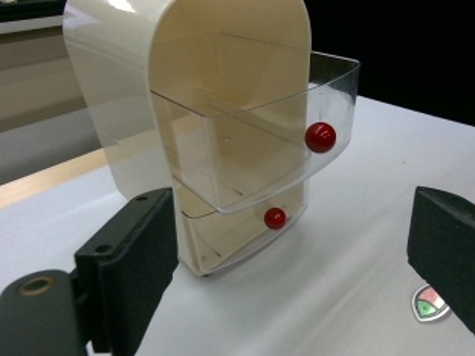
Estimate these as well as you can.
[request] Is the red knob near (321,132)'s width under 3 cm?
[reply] yes
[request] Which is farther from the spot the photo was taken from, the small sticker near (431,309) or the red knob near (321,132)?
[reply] The small sticker is deeper.
